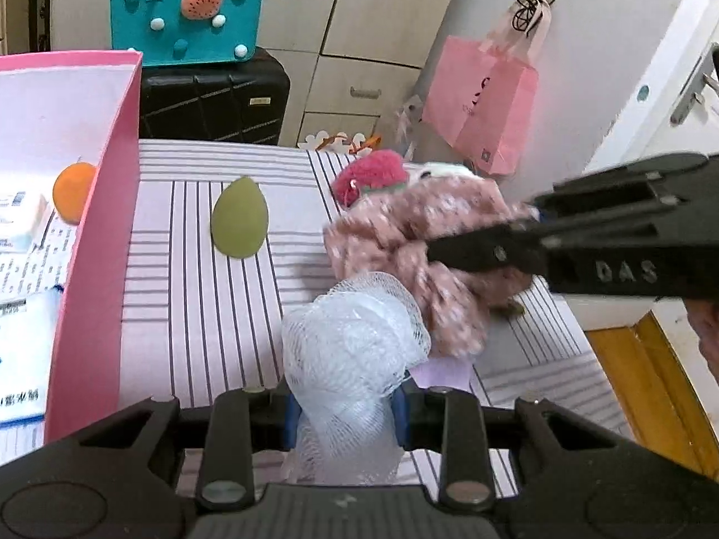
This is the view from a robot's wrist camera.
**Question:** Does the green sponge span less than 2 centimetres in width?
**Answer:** No.

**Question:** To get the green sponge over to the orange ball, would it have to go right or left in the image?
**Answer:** Left.

